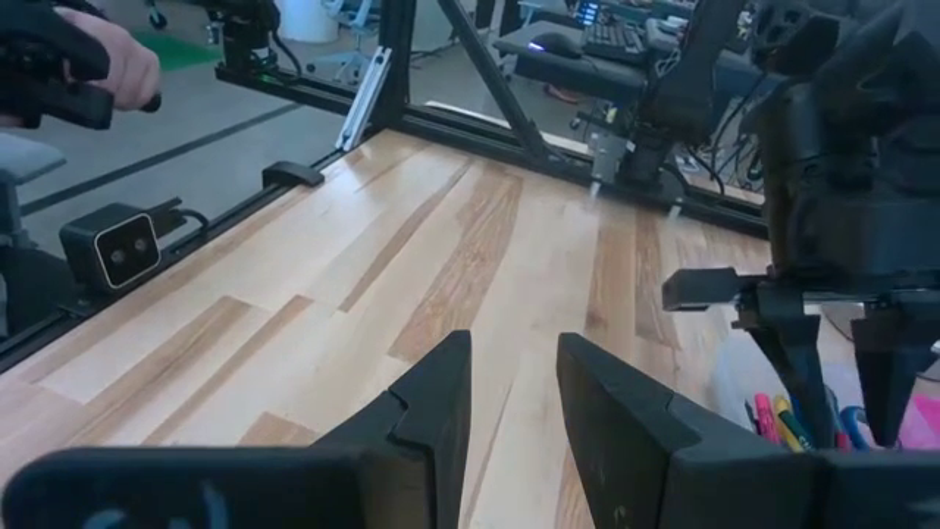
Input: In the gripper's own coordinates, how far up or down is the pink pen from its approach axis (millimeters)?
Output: Down by 152 mm
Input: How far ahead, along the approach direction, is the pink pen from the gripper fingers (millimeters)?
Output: About 177 mm
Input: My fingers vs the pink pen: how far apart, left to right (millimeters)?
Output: Right by 193 mm
